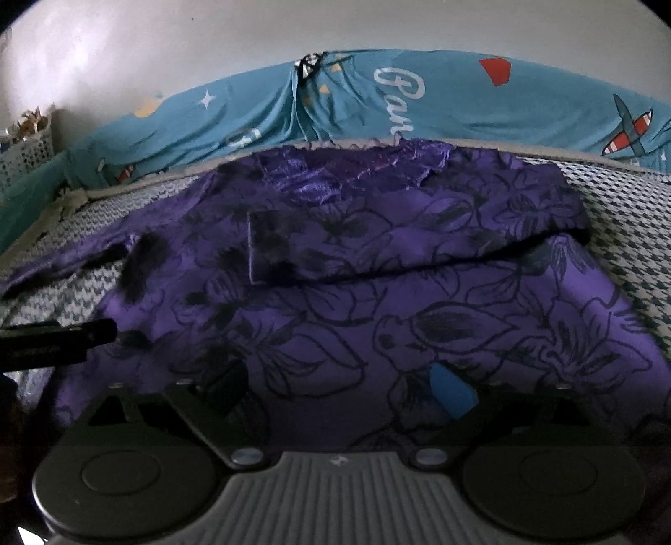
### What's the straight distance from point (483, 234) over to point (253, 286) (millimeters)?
~186mm

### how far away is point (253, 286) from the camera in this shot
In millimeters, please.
~228mm

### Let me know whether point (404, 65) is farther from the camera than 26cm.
yes

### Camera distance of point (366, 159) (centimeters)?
~37.6cm

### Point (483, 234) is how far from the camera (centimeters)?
~23.2cm

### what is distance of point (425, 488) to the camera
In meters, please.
~0.046m

